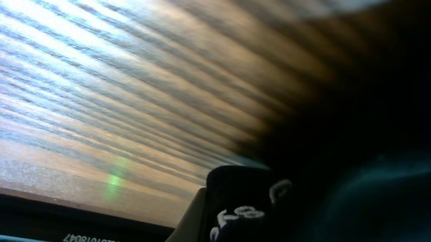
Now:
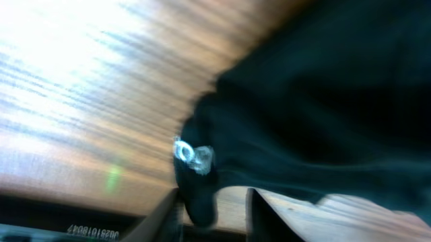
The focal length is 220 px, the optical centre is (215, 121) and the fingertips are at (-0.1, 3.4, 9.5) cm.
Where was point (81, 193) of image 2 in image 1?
[80, 200]
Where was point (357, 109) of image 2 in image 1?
out of view
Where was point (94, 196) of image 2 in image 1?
[94, 204]
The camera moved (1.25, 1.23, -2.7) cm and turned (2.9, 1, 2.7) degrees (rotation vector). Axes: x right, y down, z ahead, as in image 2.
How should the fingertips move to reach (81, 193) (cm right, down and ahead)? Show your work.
Match in image 1: (80, 200)
Lens distortion: small
With the camera's turn undone = (80, 200) rotated by (-2.9, -1, -2.7) degrees = (76, 220)
Disparity in y = 220 - 193 = 27 px
Pixels from centre = 220 - 121 = 99 px
Depth = (focal length * move down - pixels from centre * move ahead) / disparity = (220 * 1.23 - 99 * (-2.7)) / 27 = (270.6 - (-267.3)) / 27 = 537.9 / 27 = 19.9 cm
Right of the camera ≈ -12.3 cm
Down from the camera ≈ 6.6 cm
Offset = (right, down, depth) - fingertips = (-12.3, 6.6, 19.9) - (-0.1, 3.4, 9.5) = (-12.2, 3.2, 10.4) cm
Is that point where the fingertips would close? no
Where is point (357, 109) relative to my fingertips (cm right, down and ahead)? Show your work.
Match in image 1: out of view, so can't triangulate
Estimated depth ≈ 10.5 cm
Right of the camera = (x - centre x) * depth / focal length = (357 - 215) * 10.5 / 220 = 6.8 cm
Down from the camera = (y - centre y) * depth / focal length = (109 - 121) * 10.5 / 220 = -0.6 cm
Offset = (right, down, depth) - fingertips = (6.8, -0.6, 10.5) - (-0.1, 3.4, 9.5) = (6.9, -4.0, 1.0) cm
Is that point where the fingertips would close? no
